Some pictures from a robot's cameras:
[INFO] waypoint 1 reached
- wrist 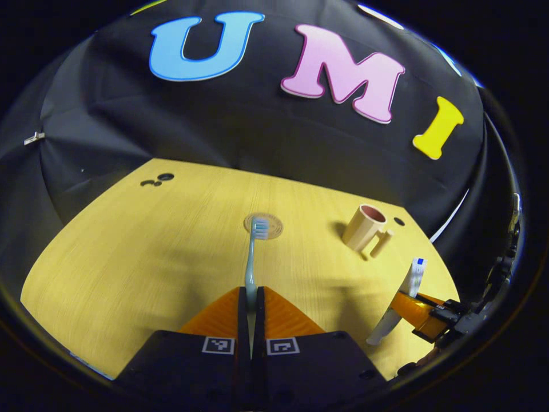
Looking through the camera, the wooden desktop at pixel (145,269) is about twenty-three centimetres away.
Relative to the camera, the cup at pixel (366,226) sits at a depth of thirty-seven centimetres.
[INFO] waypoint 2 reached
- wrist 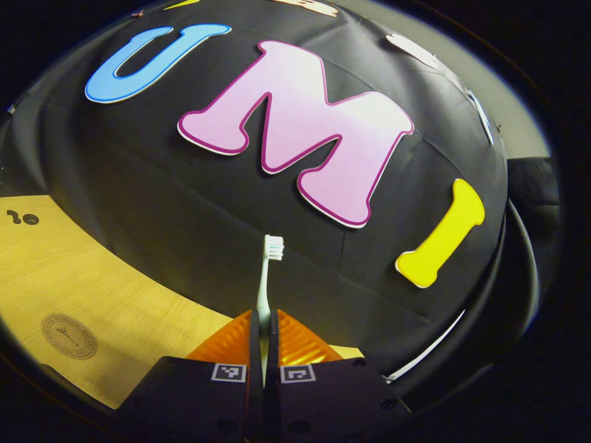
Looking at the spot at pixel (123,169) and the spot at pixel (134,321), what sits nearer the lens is the spot at pixel (134,321).
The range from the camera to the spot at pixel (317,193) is thirty-two centimetres.
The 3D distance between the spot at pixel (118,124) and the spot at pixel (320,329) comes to sixty-six centimetres.
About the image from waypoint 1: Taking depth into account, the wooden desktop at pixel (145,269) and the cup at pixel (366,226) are forty-four centimetres apart.
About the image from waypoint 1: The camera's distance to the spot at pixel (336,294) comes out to twenty-nine centimetres.
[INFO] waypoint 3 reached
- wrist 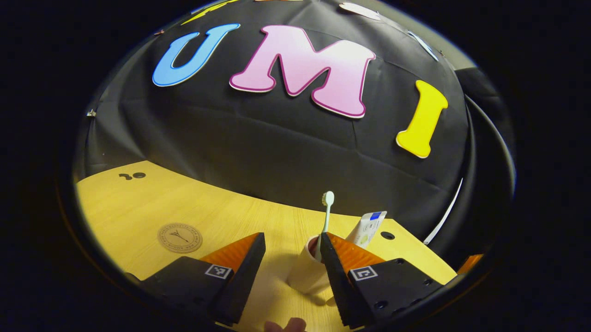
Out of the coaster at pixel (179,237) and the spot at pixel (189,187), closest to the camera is the coaster at pixel (179,237).
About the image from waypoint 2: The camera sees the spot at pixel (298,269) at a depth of thirty-five centimetres.
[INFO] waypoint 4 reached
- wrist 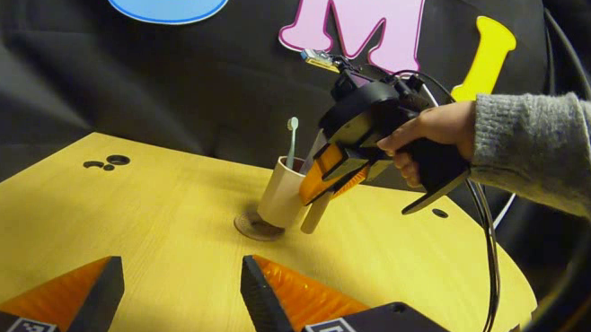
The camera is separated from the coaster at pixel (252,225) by forty-eight centimetres.
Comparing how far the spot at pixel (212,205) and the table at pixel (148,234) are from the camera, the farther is the spot at pixel (212,205).
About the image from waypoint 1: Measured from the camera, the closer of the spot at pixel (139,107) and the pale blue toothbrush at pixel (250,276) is the pale blue toothbrush at pixel (250,276).
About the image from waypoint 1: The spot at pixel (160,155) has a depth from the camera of fifty-three centimetres.
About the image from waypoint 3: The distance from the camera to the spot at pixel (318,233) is thirty-five centimetres.
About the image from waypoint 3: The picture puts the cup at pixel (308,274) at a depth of fourteen centimetres.
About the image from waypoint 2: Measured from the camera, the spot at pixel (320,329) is forty-one centimetres away.
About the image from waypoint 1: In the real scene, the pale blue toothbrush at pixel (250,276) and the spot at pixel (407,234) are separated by sixty-nine centimetres, point to point.
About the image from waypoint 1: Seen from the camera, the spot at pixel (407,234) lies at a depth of fifty-seven centimetres.
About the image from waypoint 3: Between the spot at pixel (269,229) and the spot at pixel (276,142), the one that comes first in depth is the spot at pixel (269,229).
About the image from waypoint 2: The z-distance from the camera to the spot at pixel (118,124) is twenty centimetres.
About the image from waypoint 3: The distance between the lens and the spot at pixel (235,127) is thirty-five centimetres.
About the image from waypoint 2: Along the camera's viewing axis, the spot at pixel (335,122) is thirty centimetres out.
